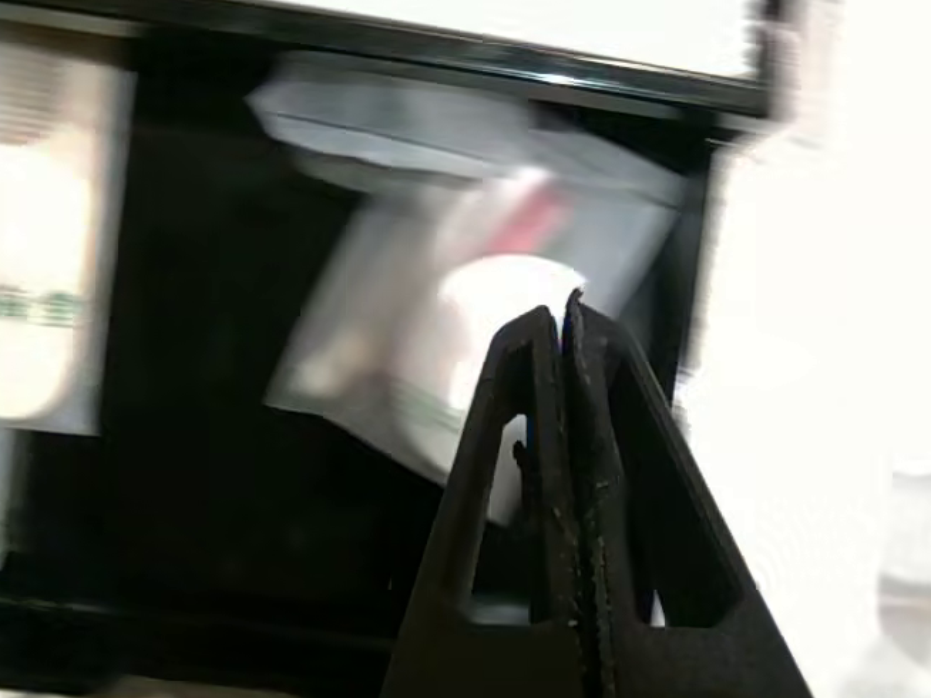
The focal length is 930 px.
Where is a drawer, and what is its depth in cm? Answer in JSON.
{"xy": [219, 527], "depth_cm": 24.1}
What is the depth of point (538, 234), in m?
0.227
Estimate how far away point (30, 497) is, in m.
0.236
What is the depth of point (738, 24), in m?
0.174
